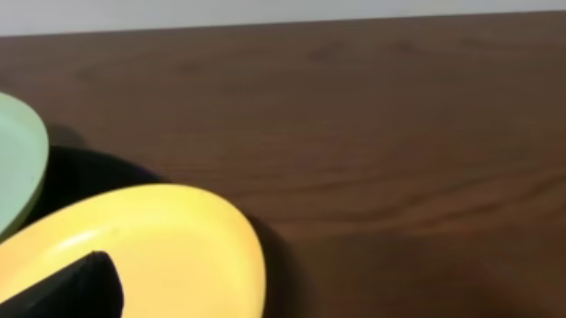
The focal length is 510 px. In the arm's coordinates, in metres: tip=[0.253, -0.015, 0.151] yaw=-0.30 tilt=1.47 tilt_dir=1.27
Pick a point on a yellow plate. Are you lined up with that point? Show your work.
Yellow plate: pixel (157, 274)
Spot straight below the gripper: below the image
Error right in the image ≈ -0.109 m
Error up in the image ≈ 0.122 m
Image right, in the arm's axes = (cos(yaw), sin(yaw)) = (cos(-0.30), sin(-0.30)) = (0.955, -0.296)
Image up, in the arm's axes = (-sin(yaw), cos(yaw)) = (0.296, 0.955)
Move = error right × image right + error up × image up = -0.109 × (0.955, -0.296) + 0.122 × (0.296, 0.955) = (-0.068, 0.149) m
Target = tip + move = (0.253, -0.015) + (-0.068, 0.149) = (0.185, 0.134) m
Length of the move = √((-0.068)² + 0.149²) = 0.164 m
Lined up (within 0.02 m)? 0.164 ≥ 0.02, so no
